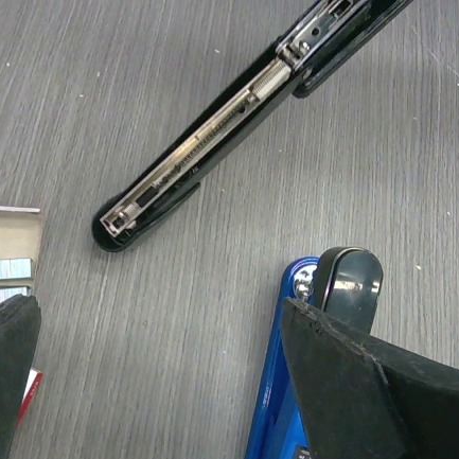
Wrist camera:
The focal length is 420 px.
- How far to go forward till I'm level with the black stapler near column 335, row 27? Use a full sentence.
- For the fingertips to be even with the black stapler near column 335, row 27, the arm must advance 13.7 centimetres.
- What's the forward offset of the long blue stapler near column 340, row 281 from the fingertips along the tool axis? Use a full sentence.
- In the gripper's forward direction, the gap from the tips to the long blue stapler near column 340, row 281 measures 3.9 centimetres.
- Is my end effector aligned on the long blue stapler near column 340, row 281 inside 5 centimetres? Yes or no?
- no
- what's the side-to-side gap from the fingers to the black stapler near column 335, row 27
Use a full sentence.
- The lateral move that lines the hand up with the black stapler near column 335, row 27 is 8.8 centimetres right.
